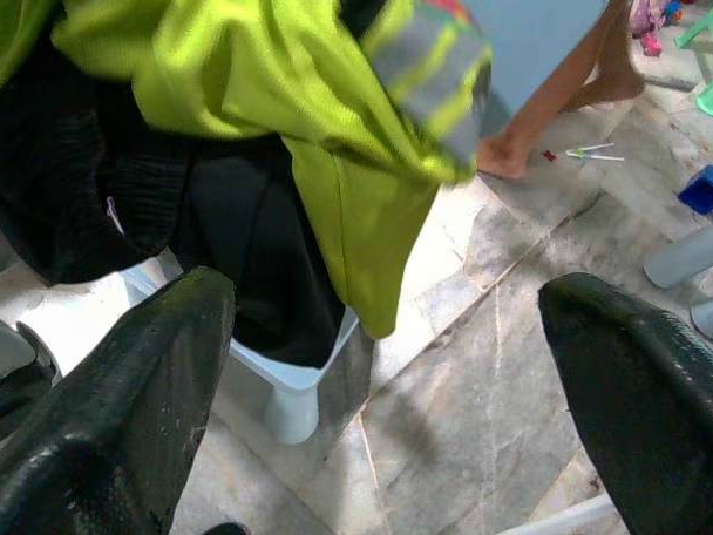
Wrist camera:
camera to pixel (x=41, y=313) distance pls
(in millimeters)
763
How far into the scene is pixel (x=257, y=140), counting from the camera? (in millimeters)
226
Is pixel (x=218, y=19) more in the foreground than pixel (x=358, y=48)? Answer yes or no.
yes
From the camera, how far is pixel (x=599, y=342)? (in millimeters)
79
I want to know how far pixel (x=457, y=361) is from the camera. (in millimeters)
860
